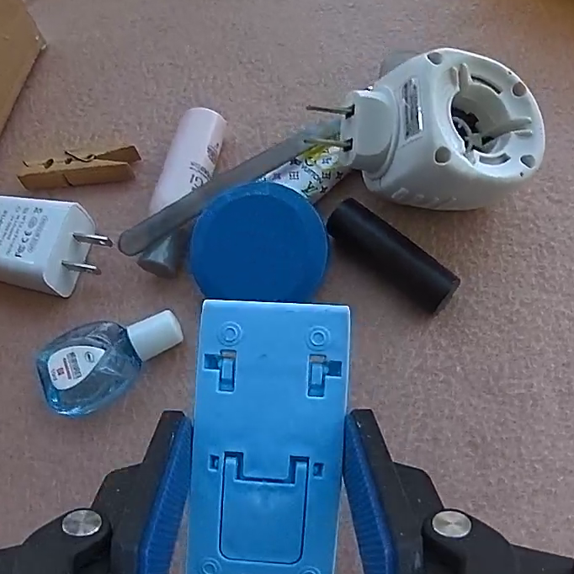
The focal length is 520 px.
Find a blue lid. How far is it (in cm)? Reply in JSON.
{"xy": [260, 240], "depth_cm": 18.0}
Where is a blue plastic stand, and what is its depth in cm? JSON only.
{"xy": [273, 376], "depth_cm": 12.0}
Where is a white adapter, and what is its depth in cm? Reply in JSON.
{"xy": [26, 243], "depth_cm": 19.1}
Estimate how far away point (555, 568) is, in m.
0.068
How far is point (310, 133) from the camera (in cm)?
20.0
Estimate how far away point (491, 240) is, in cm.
18.9
